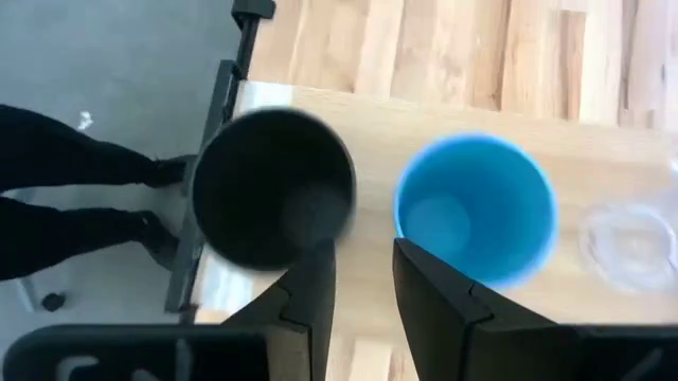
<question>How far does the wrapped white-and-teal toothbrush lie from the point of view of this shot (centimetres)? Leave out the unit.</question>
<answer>Can't see any wrapped white-and-teal toothbrush.</answer>
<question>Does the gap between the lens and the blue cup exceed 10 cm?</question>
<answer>Yes.</answer>
